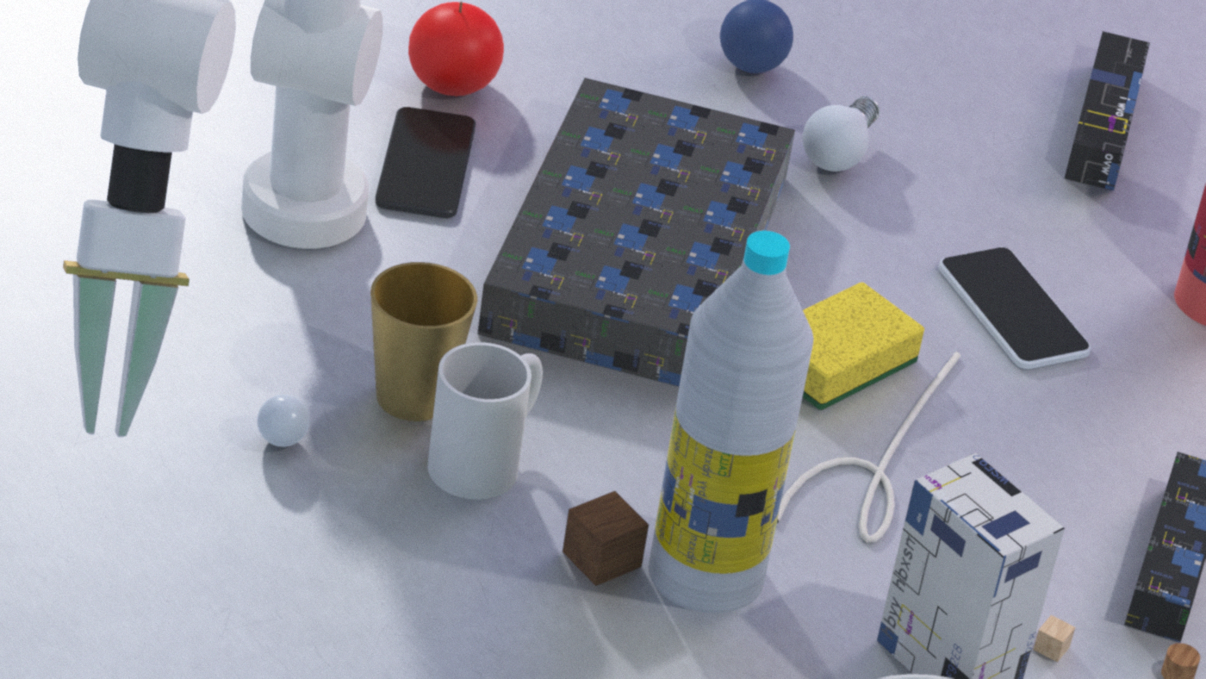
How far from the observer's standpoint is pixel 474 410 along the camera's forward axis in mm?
2488

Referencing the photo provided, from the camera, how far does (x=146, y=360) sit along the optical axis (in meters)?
2.335

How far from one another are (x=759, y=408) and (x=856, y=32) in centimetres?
84.0

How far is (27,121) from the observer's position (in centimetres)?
285.0

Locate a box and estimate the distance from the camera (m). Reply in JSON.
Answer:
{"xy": [632, 228], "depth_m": 2.745}

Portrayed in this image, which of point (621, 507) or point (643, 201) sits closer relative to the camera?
point (621, 507)

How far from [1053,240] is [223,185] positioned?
2.344ft

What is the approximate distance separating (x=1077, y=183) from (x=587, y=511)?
70.1cm

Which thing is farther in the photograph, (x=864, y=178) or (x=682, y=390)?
(x=864, y=178)

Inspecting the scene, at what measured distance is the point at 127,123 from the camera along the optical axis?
7.483ft

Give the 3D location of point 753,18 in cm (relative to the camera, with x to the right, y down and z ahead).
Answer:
(13.5, -28.7, 299.7)

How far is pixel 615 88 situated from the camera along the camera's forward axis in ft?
9.515

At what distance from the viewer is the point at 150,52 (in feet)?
7.415

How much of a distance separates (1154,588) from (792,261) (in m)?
0.484

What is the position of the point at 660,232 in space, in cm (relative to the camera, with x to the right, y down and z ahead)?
(4.7, -8.8, 274.6)

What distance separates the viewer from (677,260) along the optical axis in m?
2.718

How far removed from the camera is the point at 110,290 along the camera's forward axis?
2.313 meters

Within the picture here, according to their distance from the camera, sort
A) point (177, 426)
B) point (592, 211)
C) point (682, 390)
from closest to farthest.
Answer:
point (682, 390), point (177, 426), point (592, 211)

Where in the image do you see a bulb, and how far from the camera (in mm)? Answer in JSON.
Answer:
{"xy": [840, 133], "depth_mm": 2896}
